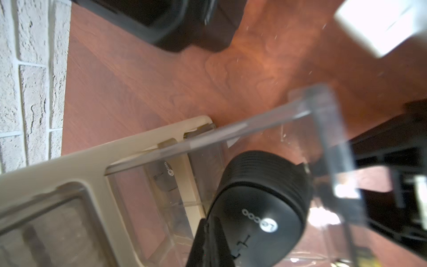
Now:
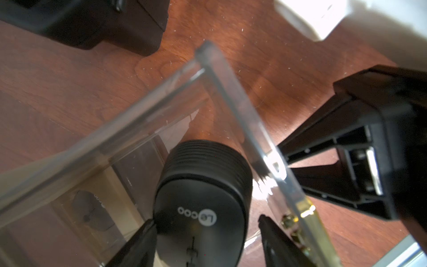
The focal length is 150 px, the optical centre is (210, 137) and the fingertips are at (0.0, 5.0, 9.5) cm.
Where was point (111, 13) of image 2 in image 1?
[200, 27]
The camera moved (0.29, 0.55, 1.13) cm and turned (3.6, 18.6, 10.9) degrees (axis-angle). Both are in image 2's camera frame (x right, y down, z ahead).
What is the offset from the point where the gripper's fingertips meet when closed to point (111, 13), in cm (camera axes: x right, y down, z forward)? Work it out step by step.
Same point in image 1: (200, 27)
Lens distortion: small
With the camera's turn undone = (200, 27) rotated by (-3.6, -18.6, -10.9) degrees = (128, 40)
Disparity in y = 40 - 13 = 27 px
Pixels from centre = 40 - 137 = -97 px
Depth = (focal length * move down - pixels from centre * move ahead) / disparity = (150 * 0.55 - (-97) * 1.13) / 27 = (82.5 - (-109.61)) / 27 = 192.11 / 27 = 7.1 cm
Right of the camera: about -4.7 cm
Down from the camera: about -5.5 cm
From the fingertips = (right, down, depth) - fingertips = (-4.7, -5.5, 7.1) - (0.0, 5.0, 9.5) = (-4.7, -10.5, -2.4) cm
Would the fingertips close on that exact spot? no
